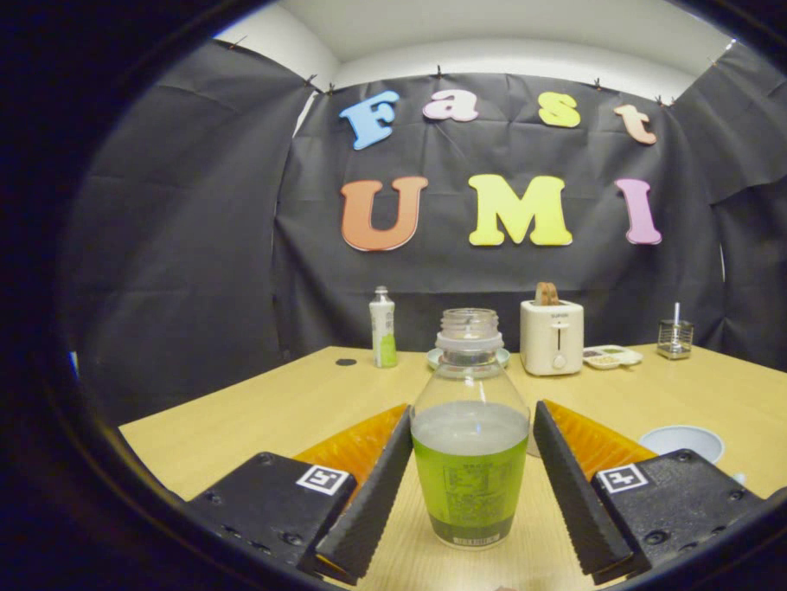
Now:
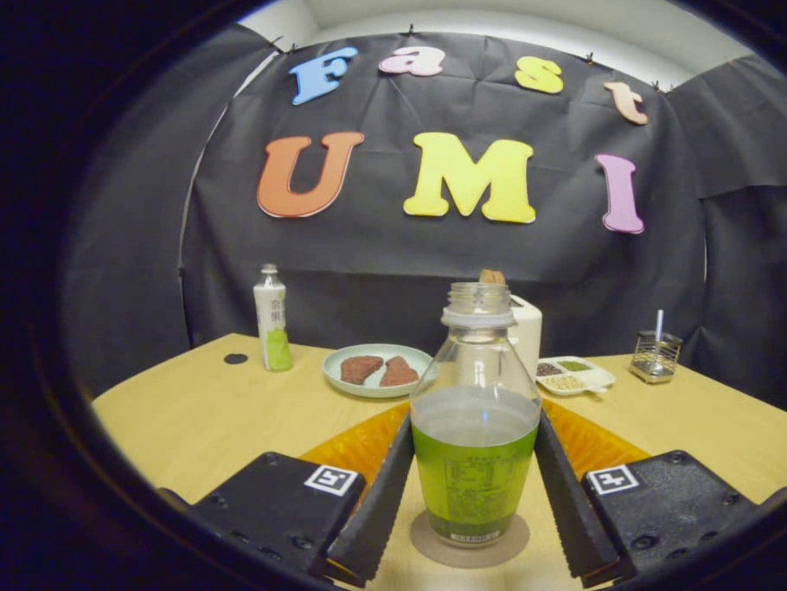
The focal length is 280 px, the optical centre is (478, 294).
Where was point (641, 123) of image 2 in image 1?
[650, 143]
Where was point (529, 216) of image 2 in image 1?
[568, 239]
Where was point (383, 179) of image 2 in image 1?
[449, 217]
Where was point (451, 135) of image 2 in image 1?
[498, 176]
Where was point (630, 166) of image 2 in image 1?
[644, 186]
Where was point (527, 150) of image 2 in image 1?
[560, 184]
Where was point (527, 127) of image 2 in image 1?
[556, 162]
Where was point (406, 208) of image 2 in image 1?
[471, 240]
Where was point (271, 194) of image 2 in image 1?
[355, 231]
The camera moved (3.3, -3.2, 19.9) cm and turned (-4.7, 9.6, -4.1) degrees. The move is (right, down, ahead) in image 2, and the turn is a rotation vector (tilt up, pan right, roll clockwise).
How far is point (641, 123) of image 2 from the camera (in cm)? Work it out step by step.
Same point in image 1: (650, 143)
Lens distortion: too large to triangulate
Depth ≈ 73.8 cm
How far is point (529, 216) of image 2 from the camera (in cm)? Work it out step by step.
Same point in image 1: (568, 239)
Lens distortion: too large to triangulate
Depth ≈ 69.9 cm
